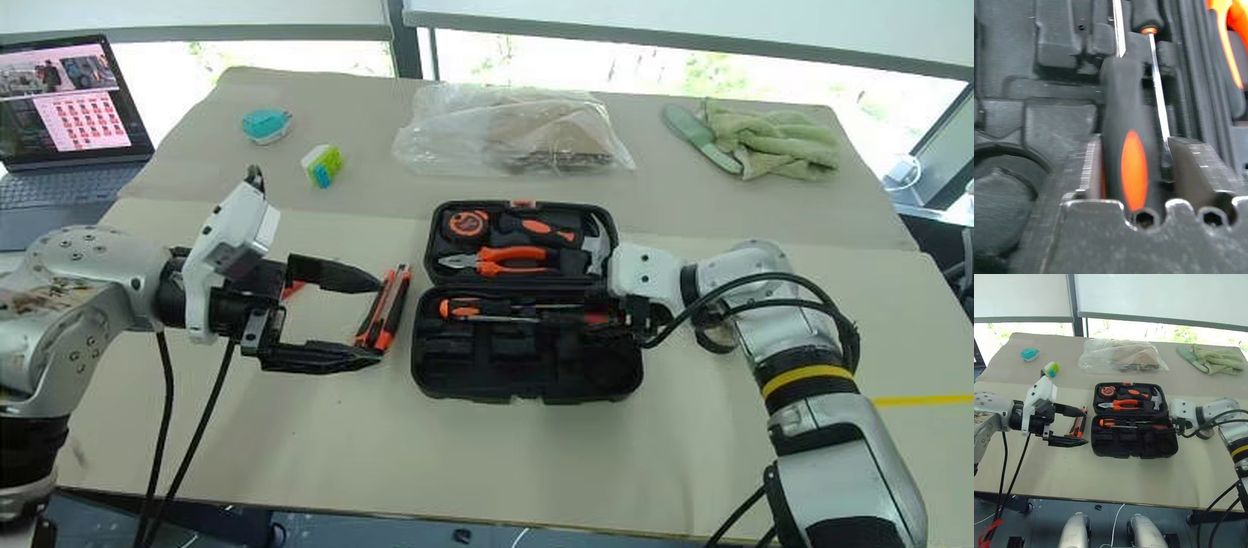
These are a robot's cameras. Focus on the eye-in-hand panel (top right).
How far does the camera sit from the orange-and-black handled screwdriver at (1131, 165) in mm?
approximately 87 mm
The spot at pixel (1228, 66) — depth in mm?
approximately 145 mm
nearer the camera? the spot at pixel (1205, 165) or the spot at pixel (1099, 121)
the spot at pixel (1205, 165)
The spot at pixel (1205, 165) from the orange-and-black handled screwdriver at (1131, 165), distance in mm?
approximately 29 mm
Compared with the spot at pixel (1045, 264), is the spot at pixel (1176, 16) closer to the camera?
no
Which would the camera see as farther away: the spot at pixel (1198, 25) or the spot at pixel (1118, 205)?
the spot at pixel (1198, 25)
